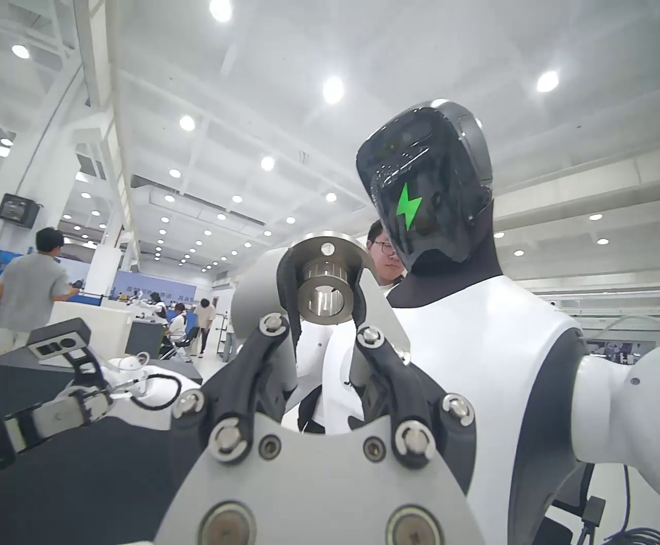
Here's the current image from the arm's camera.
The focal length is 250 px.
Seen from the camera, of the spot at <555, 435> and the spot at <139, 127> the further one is the spot at <139, 127>.
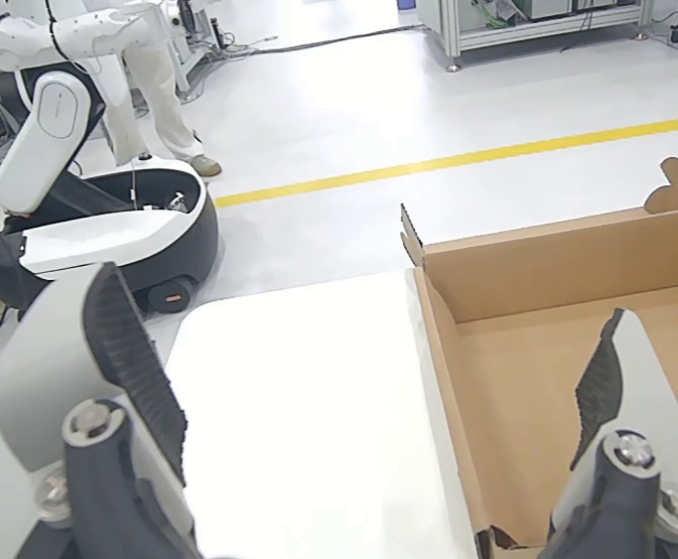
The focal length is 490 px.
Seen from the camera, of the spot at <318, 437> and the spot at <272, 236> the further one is the spot at <272, 236>.
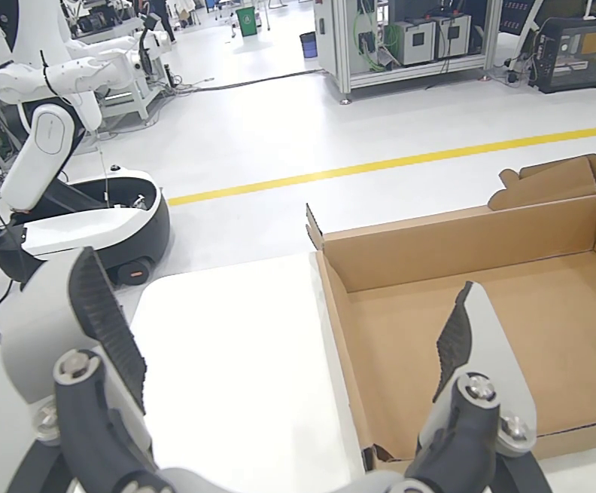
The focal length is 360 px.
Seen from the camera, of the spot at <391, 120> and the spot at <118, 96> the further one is the spot at <118, 96>.
